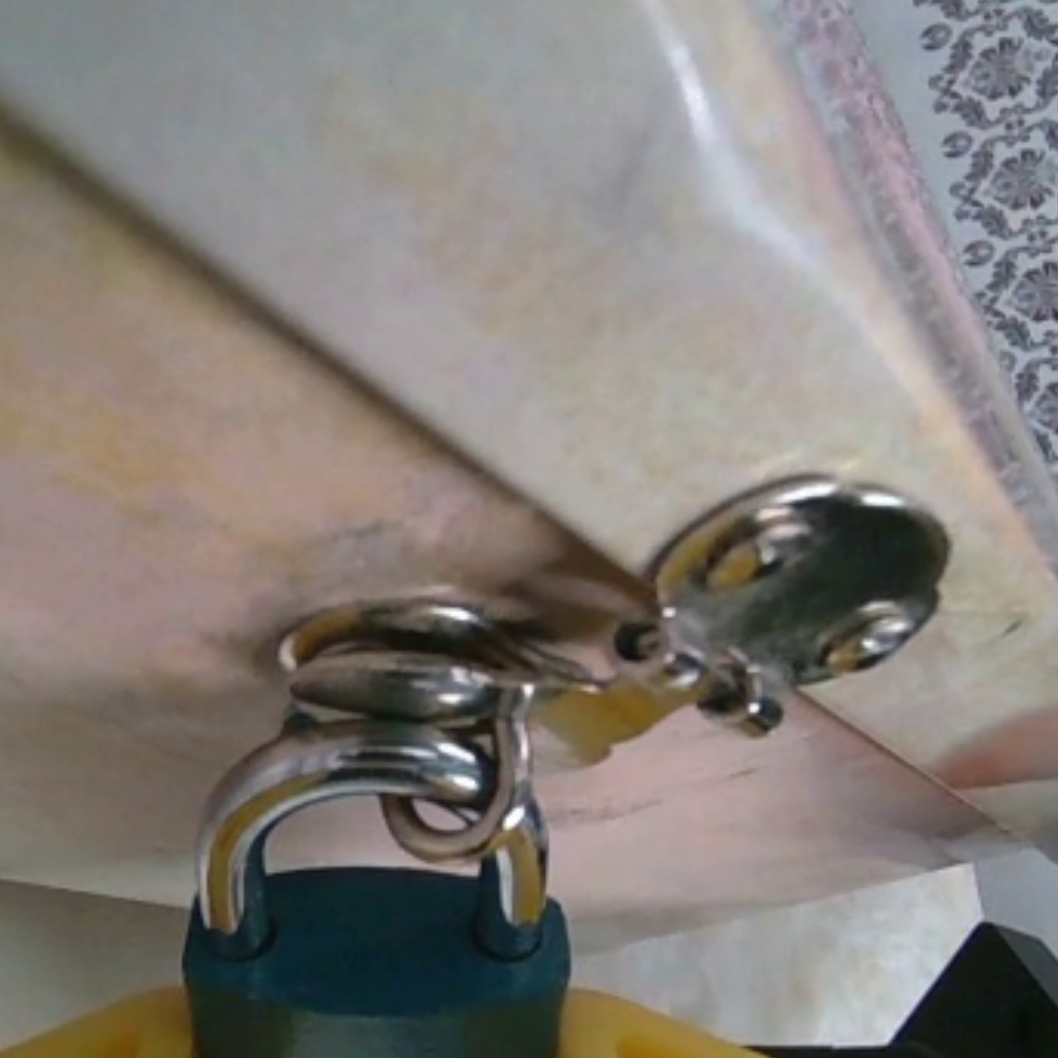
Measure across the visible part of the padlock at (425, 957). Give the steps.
Actual span ≈ 2.5 cm
Edges: (186, 957), (569, 957)
Span in the image = 569 − 186 = 383 px
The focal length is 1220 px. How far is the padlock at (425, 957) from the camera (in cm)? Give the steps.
Distance from the camera = focal length × actual span ÷ span in the image = 1220 × 2.5 ÷ 383 = 8.0 cm
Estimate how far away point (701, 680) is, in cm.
6.7
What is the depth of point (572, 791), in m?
0.108
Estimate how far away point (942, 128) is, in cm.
64.0
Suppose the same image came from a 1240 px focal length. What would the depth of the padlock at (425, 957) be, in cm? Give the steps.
Distance from the camera = focal length × actual span ÷ span in the image = 1240 × 2.5 ÷ 383 = 8.1 cm
